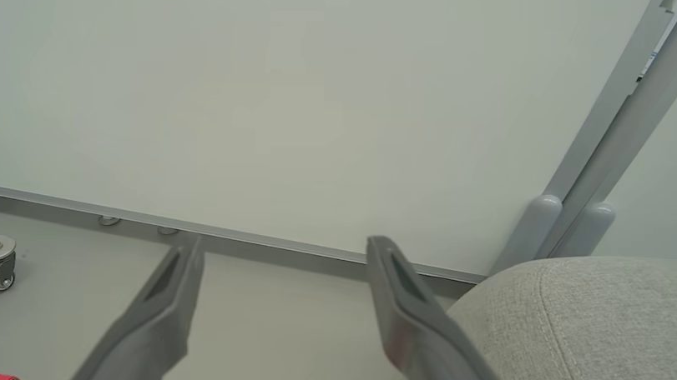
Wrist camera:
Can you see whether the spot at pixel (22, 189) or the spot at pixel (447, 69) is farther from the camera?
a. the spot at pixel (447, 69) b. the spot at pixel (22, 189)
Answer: b. the spot at pixel (22, 189)
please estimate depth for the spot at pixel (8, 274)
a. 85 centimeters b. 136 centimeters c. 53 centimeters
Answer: c. 53 centimeters
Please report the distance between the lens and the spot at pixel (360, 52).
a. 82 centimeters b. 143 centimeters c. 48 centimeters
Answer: c. 48 centimeters
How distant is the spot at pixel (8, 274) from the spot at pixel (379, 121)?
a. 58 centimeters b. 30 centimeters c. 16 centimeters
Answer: a. 58 centimeters
